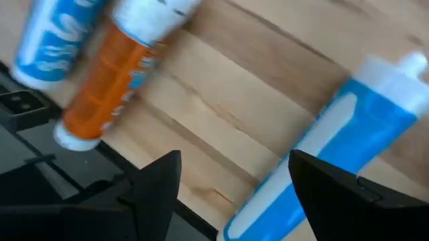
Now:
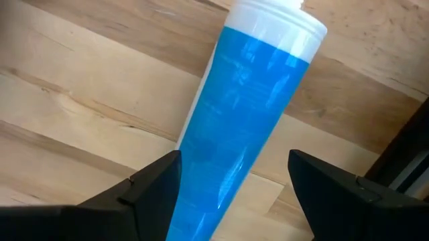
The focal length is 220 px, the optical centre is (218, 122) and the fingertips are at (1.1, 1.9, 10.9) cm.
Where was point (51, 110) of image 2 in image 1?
[186, 104]
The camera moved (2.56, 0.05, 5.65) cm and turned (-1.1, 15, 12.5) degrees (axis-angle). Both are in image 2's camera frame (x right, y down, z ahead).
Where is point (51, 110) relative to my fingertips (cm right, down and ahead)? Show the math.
Same point in image 1: (186, 104)
Lens distortion: small
Corrected for the turn = (186, 104) rotated by (1.1, -15, -12.5) degrees = (120, 113)
Disparity in x = 120 - 51 = 69 px
Pixels from centre = 120 - 218 = -98 px
Depth = (focal length * move right - pixels from centre * move ahead) / disparity = (220 * 2.56 - (-98) * 5.65) / 69 = (563.2 - (-553.7)) / 69 = 1116.9 / 69 = 16.2 cm
Right of the camera ~ -12.5 cm
Down from the camera ~ -0.9 cm
Offset = (right, down, depth) - fingertips = (-12.5, -0.9, 16.2) - (1.1, 1.9, 10.9) = (-13.6, -2.8, 5.3) cm
Is that point where the fingertips would close? no
